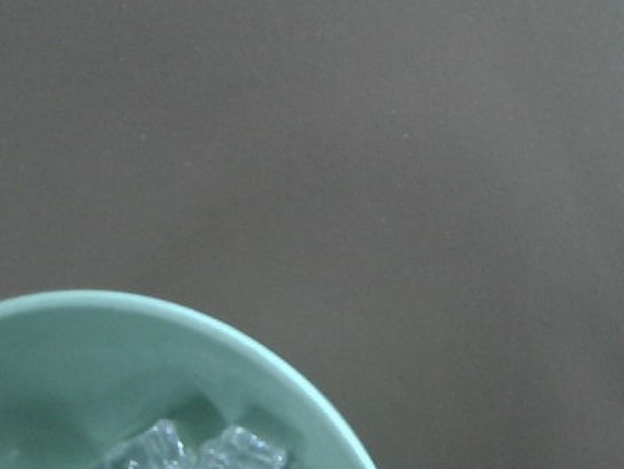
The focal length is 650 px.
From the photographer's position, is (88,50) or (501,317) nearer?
(501,317)

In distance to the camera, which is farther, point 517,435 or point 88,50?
point 88,50

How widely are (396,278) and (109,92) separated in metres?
0.096

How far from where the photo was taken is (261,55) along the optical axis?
0.599ft

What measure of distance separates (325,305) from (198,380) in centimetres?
3.8

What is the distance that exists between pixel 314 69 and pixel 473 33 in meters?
0.044

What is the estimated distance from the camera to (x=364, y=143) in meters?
0.177

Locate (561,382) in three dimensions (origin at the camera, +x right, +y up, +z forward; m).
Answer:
(0.064, -0.038, 0.166)

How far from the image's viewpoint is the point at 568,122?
0.171m

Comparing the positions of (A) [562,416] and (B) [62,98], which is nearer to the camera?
(A) [562,416]

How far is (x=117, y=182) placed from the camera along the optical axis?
0.185 metres

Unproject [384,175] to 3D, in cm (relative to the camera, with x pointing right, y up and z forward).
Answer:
(2.0, 1.6, 17.6)

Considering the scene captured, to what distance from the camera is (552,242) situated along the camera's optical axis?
0.169 metres

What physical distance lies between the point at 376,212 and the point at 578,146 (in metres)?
0.056

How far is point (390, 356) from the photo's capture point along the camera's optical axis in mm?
171

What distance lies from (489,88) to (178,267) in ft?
0.319

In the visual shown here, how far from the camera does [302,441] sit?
16.8 cm

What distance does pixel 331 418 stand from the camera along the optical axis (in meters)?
0.170

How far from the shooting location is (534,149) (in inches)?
6.74

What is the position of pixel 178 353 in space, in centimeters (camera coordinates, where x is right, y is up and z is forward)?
(-3.3, -3.0, 16.4)

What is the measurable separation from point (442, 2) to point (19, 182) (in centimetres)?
12.8
